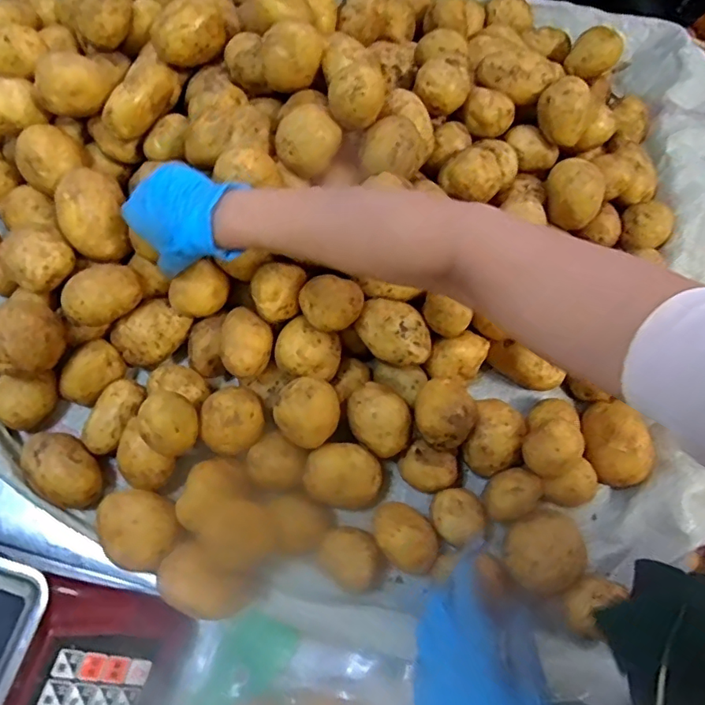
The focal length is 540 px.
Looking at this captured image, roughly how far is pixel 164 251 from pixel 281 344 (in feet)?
0.440

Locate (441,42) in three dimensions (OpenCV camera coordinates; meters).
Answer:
(0.094, -0.330, 0.571)

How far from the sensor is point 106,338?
1.853 ft

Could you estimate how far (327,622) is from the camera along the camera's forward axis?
0.502 metres

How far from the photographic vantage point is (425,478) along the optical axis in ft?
1.675

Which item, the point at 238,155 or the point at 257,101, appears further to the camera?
the point at 257,101

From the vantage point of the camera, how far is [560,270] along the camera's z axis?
30.2cm

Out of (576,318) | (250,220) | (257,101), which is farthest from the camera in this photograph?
(257,101)

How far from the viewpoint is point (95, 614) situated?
0.467m

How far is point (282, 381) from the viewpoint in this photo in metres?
0.543

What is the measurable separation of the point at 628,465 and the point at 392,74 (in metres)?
0.468

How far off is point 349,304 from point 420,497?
205mm

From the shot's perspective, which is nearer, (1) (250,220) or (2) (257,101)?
(1) (250,220)

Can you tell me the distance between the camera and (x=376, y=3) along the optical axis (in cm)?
61.3

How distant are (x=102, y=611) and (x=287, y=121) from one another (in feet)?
1.547

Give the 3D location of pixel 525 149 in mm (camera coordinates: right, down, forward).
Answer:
(193, -226, 597)

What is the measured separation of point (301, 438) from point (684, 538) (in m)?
0.350

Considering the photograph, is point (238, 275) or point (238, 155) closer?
point (238, 155)

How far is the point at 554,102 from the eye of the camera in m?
0.557

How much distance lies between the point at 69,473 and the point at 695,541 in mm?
568

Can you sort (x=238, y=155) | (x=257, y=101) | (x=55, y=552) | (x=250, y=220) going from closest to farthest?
(x=250, y=220), (x=238, y=155), (x=55, y=552), (x=257, y=101)

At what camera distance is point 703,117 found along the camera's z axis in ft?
2.041

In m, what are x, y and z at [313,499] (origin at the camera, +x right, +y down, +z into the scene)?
(-0.037, 0.141, 0.514)
